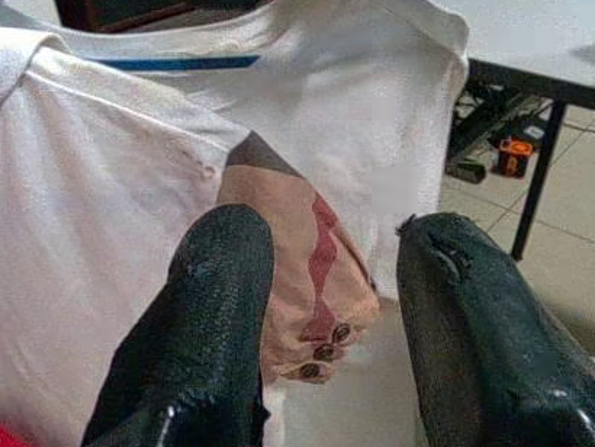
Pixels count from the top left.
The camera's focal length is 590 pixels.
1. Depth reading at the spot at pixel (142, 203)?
29.5 centimetres.
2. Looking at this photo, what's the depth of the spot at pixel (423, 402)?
8.3 centimetres.
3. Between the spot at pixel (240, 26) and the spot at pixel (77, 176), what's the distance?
12.6 centimetres.
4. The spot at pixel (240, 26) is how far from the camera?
33.3 centimetres.
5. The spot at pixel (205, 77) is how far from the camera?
34.4 centimetres.
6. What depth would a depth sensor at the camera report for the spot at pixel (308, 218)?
29.6 centimetres.
